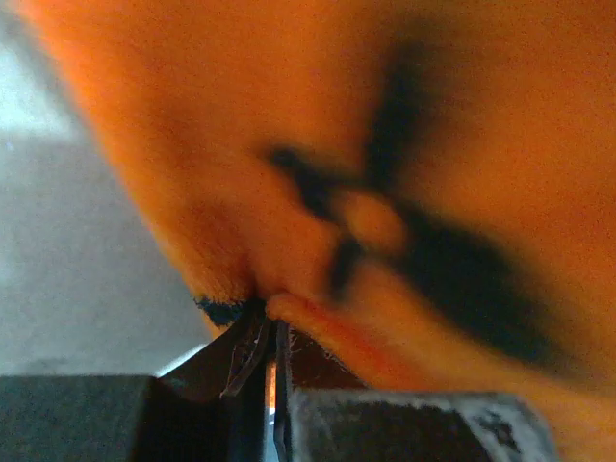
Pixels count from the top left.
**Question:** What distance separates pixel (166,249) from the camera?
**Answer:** 108 millimeters

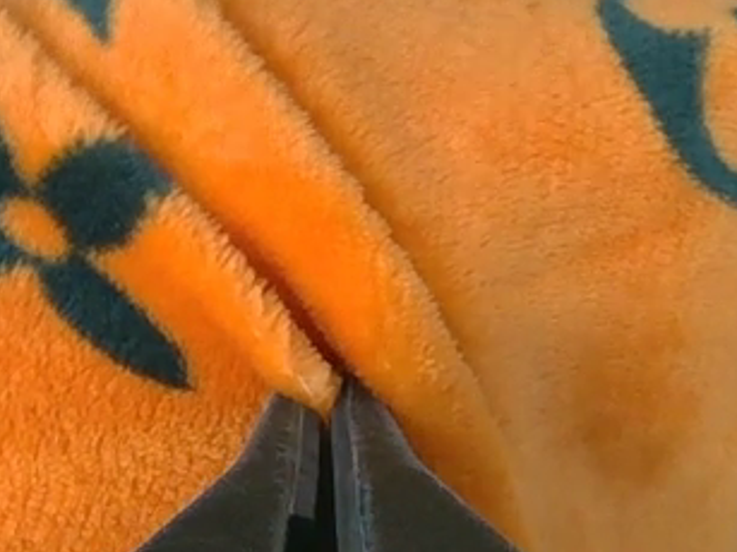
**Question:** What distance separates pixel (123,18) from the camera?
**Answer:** 155 millimeters

